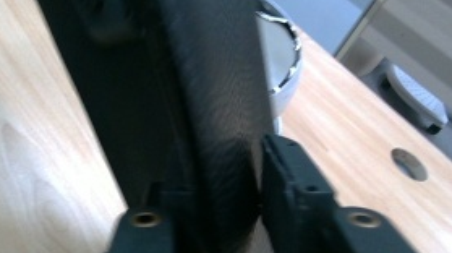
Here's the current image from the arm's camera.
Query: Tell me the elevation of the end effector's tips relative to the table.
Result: The tips are 14.7 cm up.
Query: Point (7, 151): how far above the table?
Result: Its height is 0.0 cm.
